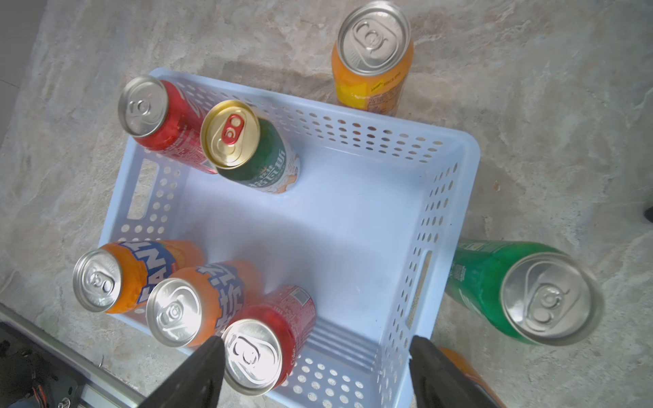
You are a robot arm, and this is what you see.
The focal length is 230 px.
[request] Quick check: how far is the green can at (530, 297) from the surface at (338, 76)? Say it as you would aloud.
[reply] twenty centimetres
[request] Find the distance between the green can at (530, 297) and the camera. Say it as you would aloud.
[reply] fifteen centimetres
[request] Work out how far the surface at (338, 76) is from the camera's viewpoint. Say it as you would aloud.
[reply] nineteen centimetres
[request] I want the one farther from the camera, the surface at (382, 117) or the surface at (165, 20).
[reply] the surface at (165, 20)
